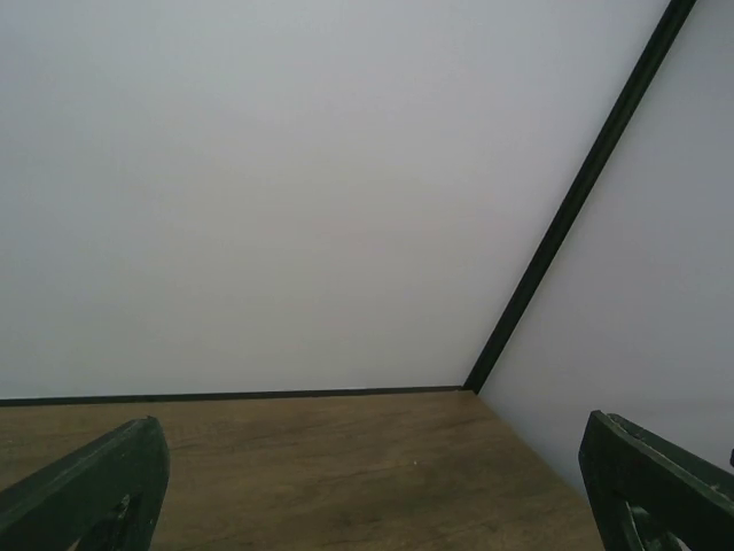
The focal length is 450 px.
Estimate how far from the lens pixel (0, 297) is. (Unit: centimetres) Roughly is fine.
Somewhere near 50 centimetres.
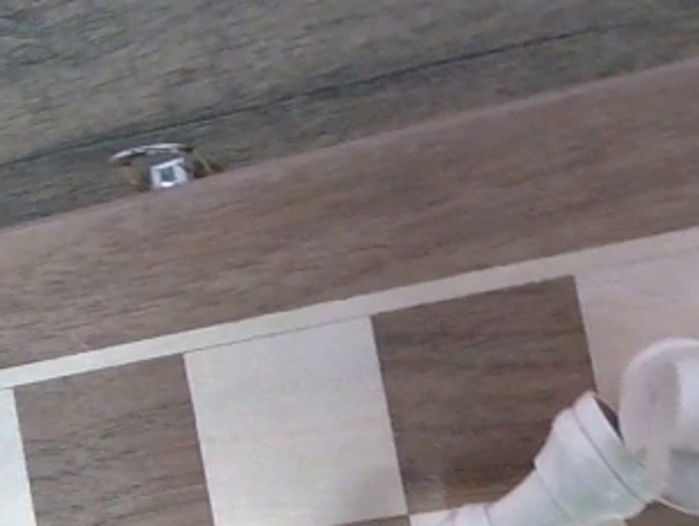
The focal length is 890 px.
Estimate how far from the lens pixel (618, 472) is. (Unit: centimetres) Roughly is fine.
Somewhere near 11 centimetres.
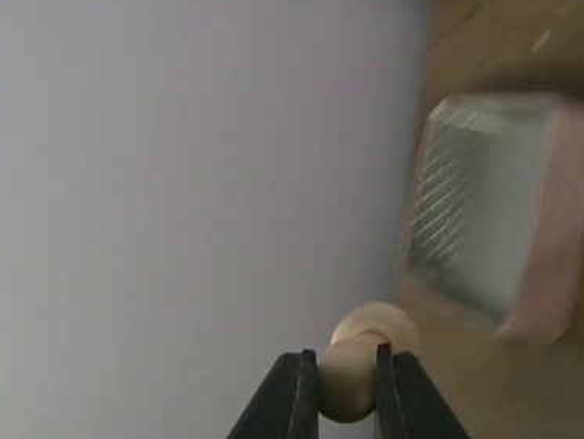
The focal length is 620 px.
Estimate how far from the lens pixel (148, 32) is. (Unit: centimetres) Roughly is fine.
Somewhere near 68 centimetres.
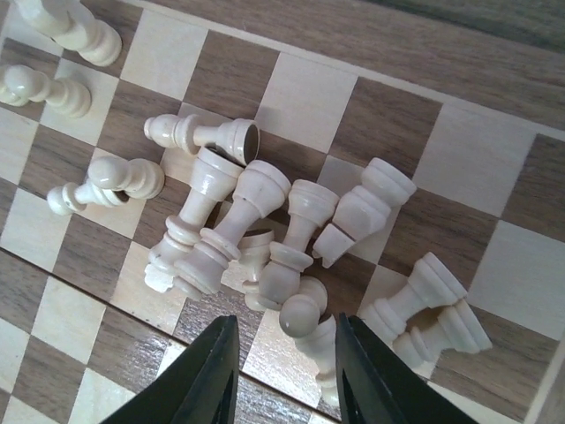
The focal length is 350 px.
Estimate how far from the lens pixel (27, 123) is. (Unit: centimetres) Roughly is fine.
Somewhere near 15 centimetres.
